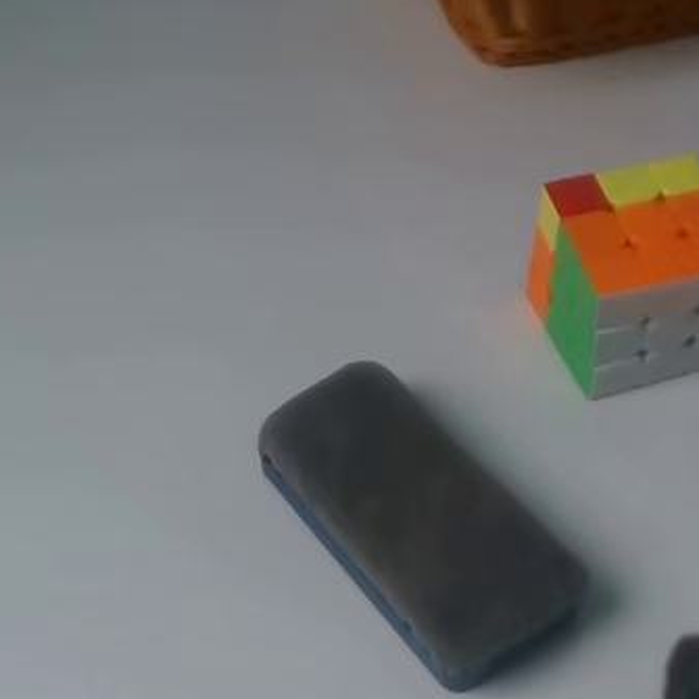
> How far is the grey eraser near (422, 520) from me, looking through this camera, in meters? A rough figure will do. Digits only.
0.41
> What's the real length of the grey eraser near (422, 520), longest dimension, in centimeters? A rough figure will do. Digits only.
11
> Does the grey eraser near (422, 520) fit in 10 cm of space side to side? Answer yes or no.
Yes.
